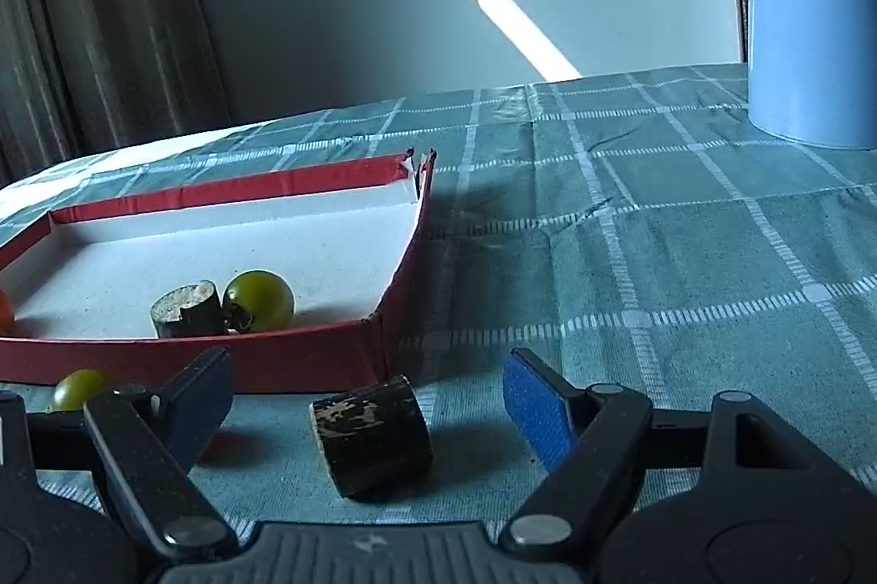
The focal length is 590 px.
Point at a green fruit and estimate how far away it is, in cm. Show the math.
Position in the image: (259, 303)
Edges: (222, 302), (293, 299)
Apparent size = √((293 - 222)² + (302 - 299)²) = 71 px
Physical size ≈ 3.3 cm
Distance from the camera = focal length · physical size / apparent size = 590 · 3.3 / 71 = 27.4 cm
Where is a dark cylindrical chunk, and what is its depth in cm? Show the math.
Position in the image: (373, 430)
Edges: (322, 454), (425, 423)
Apparent size = √((425 - 322)² + (454 - 423)²) = 108 px
Physical size ≈ 3.3 cm
Distance from the camera = focal length · physical size / apparent size = 590 · 3.3 / 108 = 18.0 cm
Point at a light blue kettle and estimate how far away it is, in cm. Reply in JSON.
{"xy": [823, 19], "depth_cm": 31.5}
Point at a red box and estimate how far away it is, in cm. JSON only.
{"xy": [84, 274], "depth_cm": 39.2}
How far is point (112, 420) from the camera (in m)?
0.081
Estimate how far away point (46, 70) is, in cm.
103.0
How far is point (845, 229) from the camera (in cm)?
24.2
